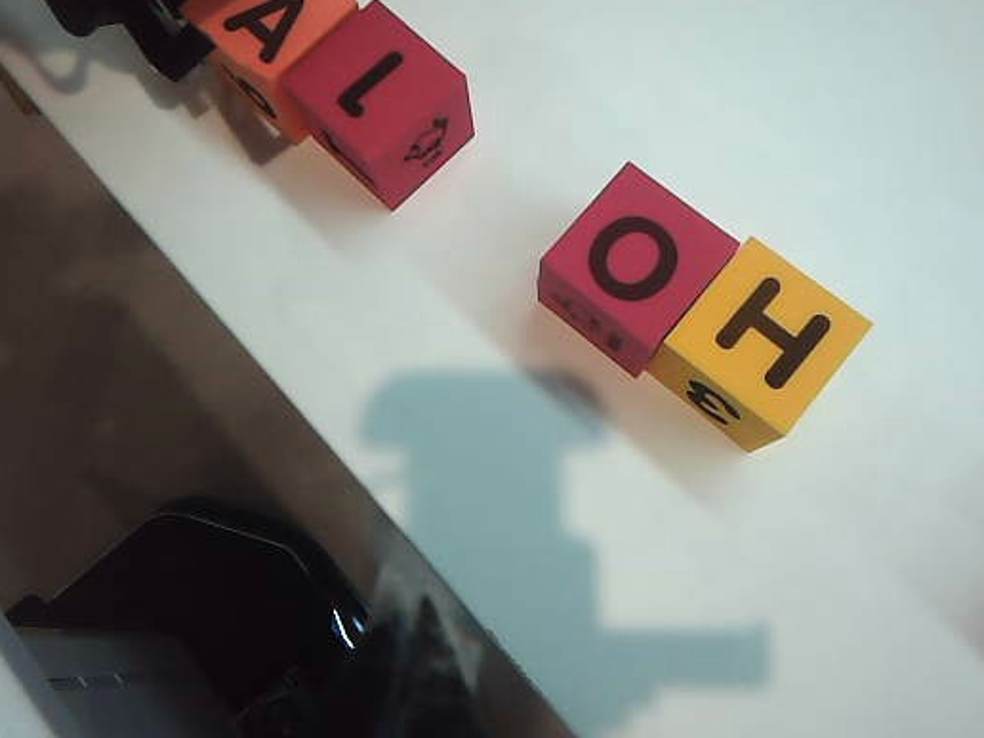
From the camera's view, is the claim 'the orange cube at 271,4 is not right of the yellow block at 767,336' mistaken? no
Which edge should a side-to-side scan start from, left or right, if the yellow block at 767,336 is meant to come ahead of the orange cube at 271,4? right
